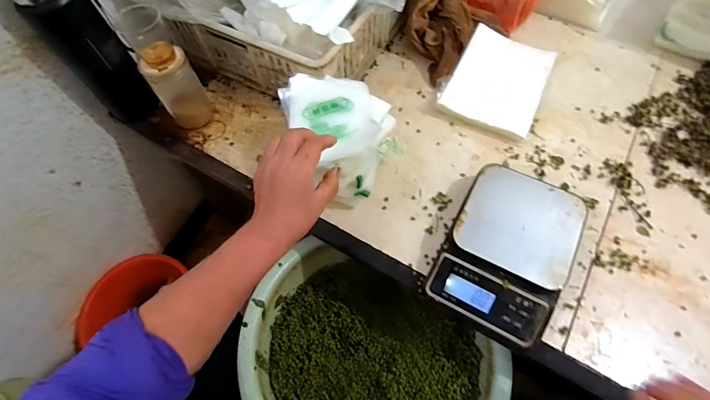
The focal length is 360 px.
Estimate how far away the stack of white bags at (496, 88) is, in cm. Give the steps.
Opposite edges: (454, 68), (540, 102)
True span ≈ 16.3 cm
Span in pixels = √((540 - 454)² + (102 - 68)²) = 92 px
Depth = focal length × true span / span in pixels = 360 × 16.3 / 92 = 63.8 cm
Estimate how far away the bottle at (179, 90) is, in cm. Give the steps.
Opposite edges: (150, 45), (206, 124)
True span ≈ 15.8 cm
Span in pixels = √((206 - 150)² + (124 - 45)²) = 97 px
Depth = focal length × true span / span in pixels = 360 × 15.8 / 97 = 58.6 cm
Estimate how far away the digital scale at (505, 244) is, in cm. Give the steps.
Opposite edges: (543, 181), (475, 322)
True span ≈ 20.8 cm
Span in pixels = √((543 - 475)² + (322 - 181)²) = 157 px
Depth = focal length × true span / span in pixels = 360 × 20.8 / 157 = 47.7 cm
